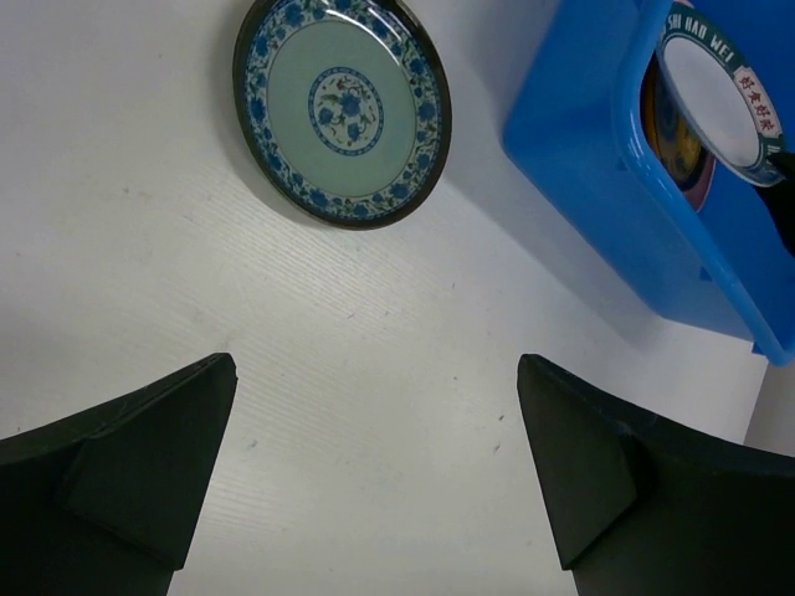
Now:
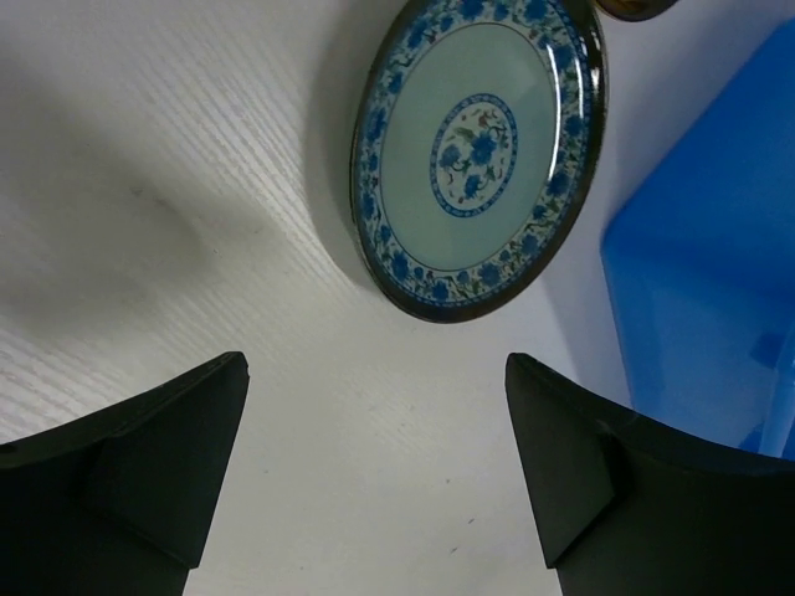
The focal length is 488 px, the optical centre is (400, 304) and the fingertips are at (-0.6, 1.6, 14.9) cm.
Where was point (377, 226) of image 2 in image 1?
[288, 174]
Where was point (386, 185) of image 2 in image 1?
[285, 147]
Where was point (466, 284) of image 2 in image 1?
[382, 202]
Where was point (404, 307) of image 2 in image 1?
[330, 222]
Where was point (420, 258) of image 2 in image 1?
[335, 191]
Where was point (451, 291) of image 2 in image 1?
[370, 208]
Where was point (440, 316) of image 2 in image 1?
[364, 225]
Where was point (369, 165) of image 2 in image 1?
[265, 135]
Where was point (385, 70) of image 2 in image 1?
[248, 73]
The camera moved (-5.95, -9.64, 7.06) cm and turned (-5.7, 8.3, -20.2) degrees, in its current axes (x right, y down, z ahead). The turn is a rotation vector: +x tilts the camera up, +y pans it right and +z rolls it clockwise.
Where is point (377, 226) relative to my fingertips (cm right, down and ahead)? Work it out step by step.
In image 1: (288, 174)
Lens distortion: small
With the camera's turn undone = (288, 174) rotated by (5.7, -8.3, 20.2) degrees = (272, 69)
Parallax in y = 69 - 226 = -157 px
Pixels from centre = 69 - 304 = -235 px
Depth = (focal length * move down - pixels from centre * move ahead) / parallax = (488 * (-9.64) - (-235) * 7.06) / (-157) = (-4704.32 - (-1659.1)) / (-157) = -3045.22 / (-157) = 19.4 cm
Right of the camera = (x - centre x) * depth / focal length = (377 - 400) * 19.4 / 488 = -0.9 cm
Down from the camera = (y - centre y) * depth / focal length = (226 - 304) * 19.4 / 488 = -3.1 cm
From the fingertips = (right, down, depth) - fingertips = (-0.9, -3.1, 19.4) - (-0.6, 1.6, 14.9) = (-0.3, -4.7, 4.5) cm
If I closed now, would that point be between the fingertips? no
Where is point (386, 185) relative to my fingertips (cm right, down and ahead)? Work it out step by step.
In image 1: (285, 147)
Lens distortion: small
With the camera's turn undone = (285, 147) rotated by (5.7, -8.3, 20.2) degrees = (279, 39)
Parallax in y = 39 - 185 = -146 px
Pixels from centre = 39 - 304 = -265 px
Depth = (focal length * move down - pixels from centre * move ahead) / parallax = (488 * (-9.64) - (-265) * 7.06) / (-146) = (-4704.32 - (-1870.9)) / (-146) = -2833.42 / (-146) = 19.4 cm
Right of the camera = (x - centre x) * depth / focal length = (386 - 400) * 19.4 / 488 = -0.6 cm
Down from the camera = (y - centre y) * depth / focal length = (185 - 304) * 19.4 / 488 = -4.7 cm
From the fingertips = (right, down, depth) - fingertips = (-0.6, -4.7, 19.4) - (-0.6, 1.6, 14.9) = (0.0, -6.3, 4.5) cm
If I closed now, would that point be between the fingertips? no
